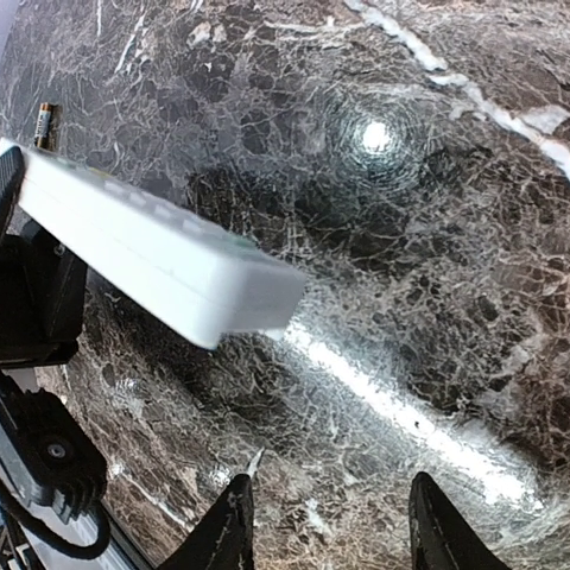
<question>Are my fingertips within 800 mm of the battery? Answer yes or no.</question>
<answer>yes</answer>
